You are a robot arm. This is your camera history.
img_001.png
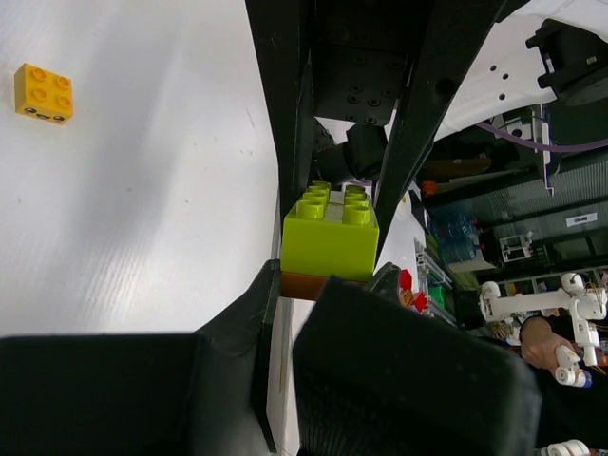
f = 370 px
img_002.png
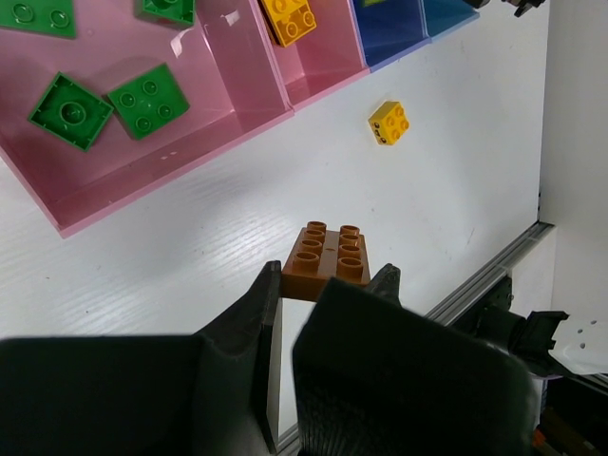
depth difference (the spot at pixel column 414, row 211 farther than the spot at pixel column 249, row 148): 154 mm
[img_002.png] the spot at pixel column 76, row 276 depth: 249 mm
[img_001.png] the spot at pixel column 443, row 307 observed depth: 1020 mm
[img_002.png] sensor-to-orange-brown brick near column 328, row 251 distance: 159 mm
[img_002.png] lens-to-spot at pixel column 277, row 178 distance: 330 mm
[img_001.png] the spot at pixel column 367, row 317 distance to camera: 44 mm
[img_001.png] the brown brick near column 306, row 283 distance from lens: 136 mm
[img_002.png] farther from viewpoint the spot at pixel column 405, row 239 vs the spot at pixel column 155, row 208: The spot at pixel column 405, row 239
